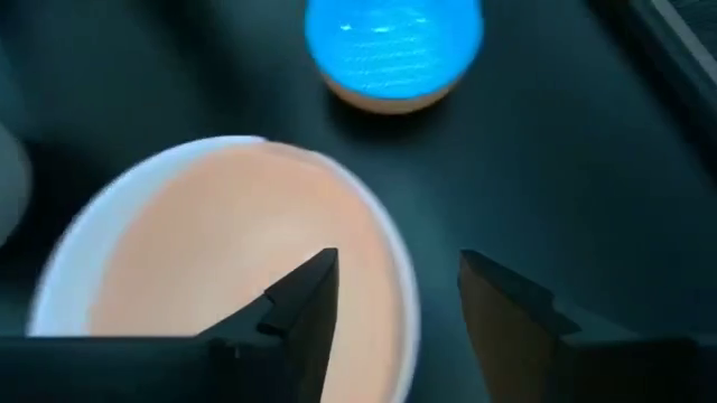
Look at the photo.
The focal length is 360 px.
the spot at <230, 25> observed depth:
30.4 cm
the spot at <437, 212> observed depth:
25.6 cm
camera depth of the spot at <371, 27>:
25.0 cm
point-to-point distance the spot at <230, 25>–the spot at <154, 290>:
22.2 cm
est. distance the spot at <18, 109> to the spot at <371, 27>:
28.5 cm
